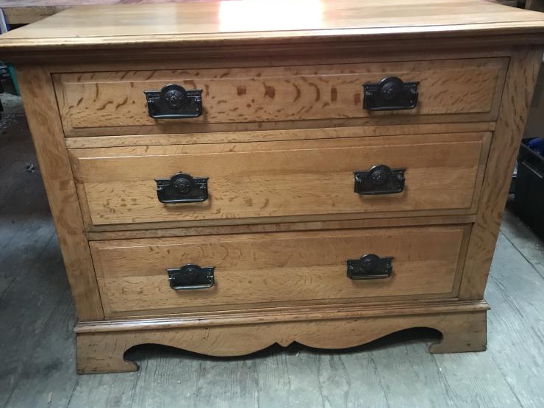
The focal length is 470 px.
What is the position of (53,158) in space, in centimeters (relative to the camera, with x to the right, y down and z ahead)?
(-45, -9, 97)

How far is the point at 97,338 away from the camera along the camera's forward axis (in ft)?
3.82

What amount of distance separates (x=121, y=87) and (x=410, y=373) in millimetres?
962

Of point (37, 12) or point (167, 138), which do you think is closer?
point (167, 138)

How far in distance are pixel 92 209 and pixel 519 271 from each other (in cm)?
132

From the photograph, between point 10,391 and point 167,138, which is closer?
point 167,138

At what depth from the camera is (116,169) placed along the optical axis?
3.22 feet

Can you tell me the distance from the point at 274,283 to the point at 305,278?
8 cm

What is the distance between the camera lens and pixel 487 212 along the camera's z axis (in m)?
1.09

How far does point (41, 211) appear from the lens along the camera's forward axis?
1957 millimetres

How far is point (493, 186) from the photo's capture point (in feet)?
3.49

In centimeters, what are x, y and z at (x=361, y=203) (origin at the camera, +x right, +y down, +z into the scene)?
(20, 0, 106)

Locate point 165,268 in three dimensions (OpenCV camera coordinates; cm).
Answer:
(-25, 15, 110)

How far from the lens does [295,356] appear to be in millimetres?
1252

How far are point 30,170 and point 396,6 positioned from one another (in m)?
1.90

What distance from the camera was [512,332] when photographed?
4.30 ft

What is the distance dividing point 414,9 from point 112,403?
1.17 metres

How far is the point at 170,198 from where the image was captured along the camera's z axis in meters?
1.01

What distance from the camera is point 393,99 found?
37.5 inches

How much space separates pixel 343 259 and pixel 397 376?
34 cm

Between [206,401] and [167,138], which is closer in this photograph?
[167,138]
